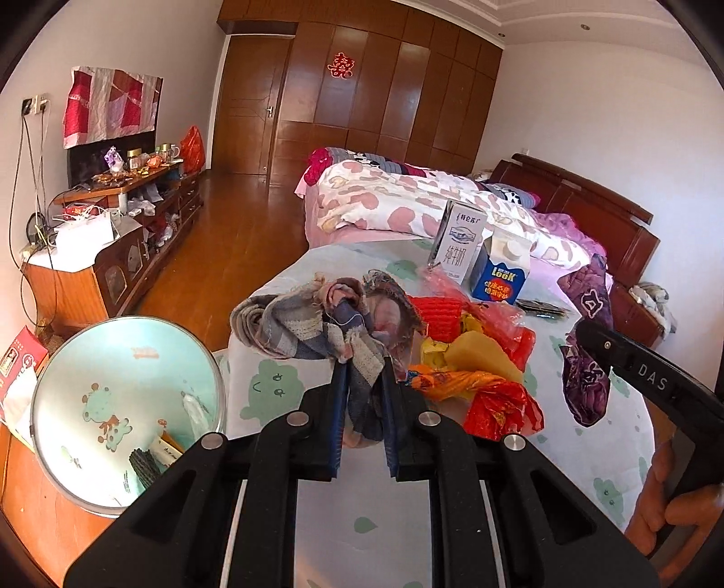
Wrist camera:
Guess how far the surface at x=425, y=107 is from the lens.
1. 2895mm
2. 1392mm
1.
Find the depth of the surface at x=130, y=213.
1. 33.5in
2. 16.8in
1.
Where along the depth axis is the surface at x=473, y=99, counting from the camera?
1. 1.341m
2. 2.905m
2.
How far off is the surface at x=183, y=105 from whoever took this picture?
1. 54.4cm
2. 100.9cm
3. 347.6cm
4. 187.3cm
4.
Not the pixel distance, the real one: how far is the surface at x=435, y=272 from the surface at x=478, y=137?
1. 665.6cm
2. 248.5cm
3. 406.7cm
3.
